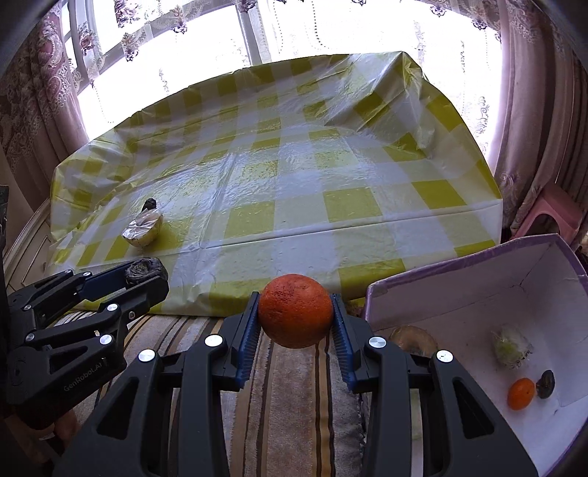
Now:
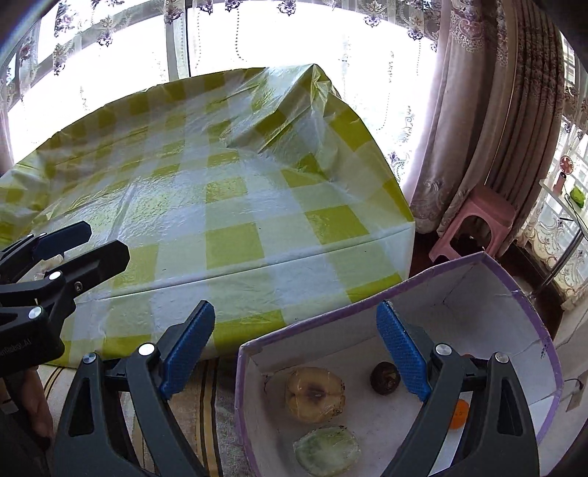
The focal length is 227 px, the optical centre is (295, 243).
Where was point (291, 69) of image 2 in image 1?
[379, 55]
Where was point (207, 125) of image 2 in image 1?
[301, 105]
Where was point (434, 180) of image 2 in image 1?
[509, 174]
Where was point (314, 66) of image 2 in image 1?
[403, 54]
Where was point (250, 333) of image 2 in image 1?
[376, 277]
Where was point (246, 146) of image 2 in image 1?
[344, 125]
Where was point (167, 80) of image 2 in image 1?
[251, 64]
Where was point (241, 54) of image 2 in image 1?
[322, 42]
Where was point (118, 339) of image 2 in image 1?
[230, 283]
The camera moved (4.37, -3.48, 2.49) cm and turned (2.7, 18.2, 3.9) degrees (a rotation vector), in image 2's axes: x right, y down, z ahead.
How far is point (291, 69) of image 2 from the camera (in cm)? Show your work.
Same point in image 1: (379, 55)
Lens distortion: too large to triangulate
Depth by eye: about 34.0 cm
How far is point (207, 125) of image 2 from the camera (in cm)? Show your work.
Same point in image 1: (301, 105)
Lens distortion: too large to triangulate
Depth by eye: about 44.2 cm
